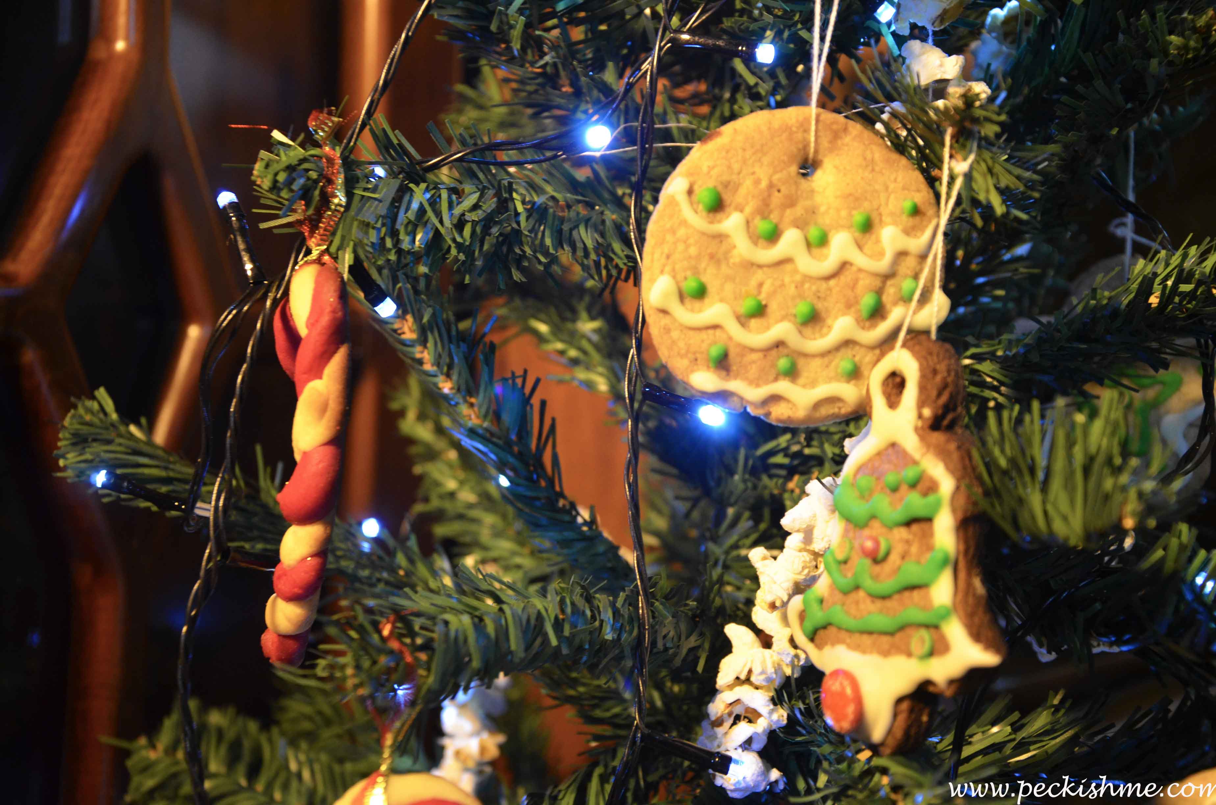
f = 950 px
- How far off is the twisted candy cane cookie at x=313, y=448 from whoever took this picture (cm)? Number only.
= 22.3
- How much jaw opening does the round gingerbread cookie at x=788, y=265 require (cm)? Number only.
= 7.0
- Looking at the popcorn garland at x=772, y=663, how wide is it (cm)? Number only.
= 2.2
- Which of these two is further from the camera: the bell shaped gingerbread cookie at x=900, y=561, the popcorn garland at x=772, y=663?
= popcorn garland
